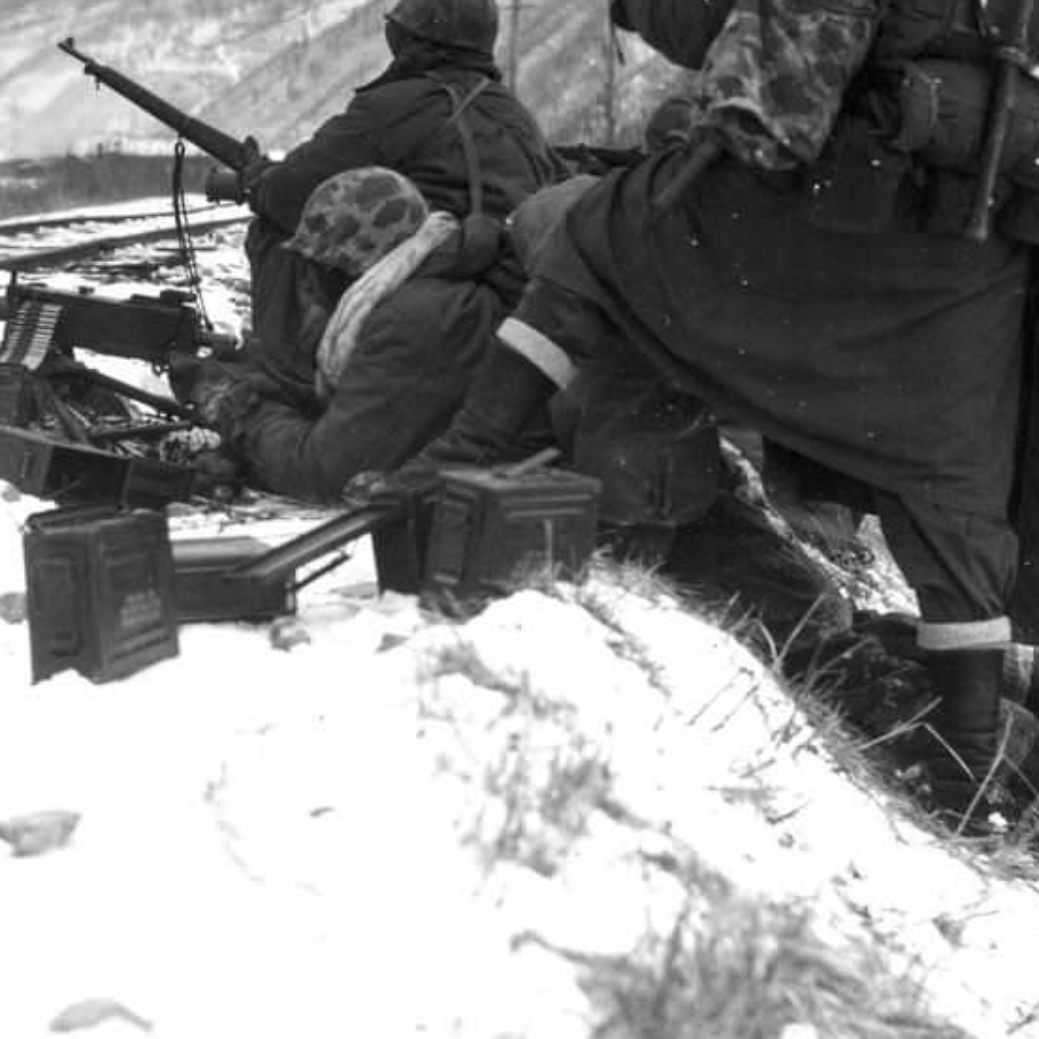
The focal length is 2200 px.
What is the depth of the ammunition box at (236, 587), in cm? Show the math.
Endpoints: (172, 587), (299, 587)
True size ≈ 19.8 cm
Size in pixels = 299 - 172 = 127 px
Depth = focal length * true size / size in pixels = 2200 * 19.8 / 127 = 343.0 cm
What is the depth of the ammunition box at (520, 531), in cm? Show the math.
Endpoints: (423, 544), (597, 544)
True size ≈ 28.3 cm
Size in pixels = 597 - 423 = 174 px
Depth = focal length * true size / size in pixels = 2200 * 28.3 / 174 = 357.8 cm
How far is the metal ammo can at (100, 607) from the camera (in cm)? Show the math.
Endpoints: (99, 508), (99, 685)
True size ≈ 24.7 cm
Size in pixels = 685 - 508 = 177 px
Depth = focal length * true size / size in pixels = 2200 * 24.7 / 177 = 307.0 cm
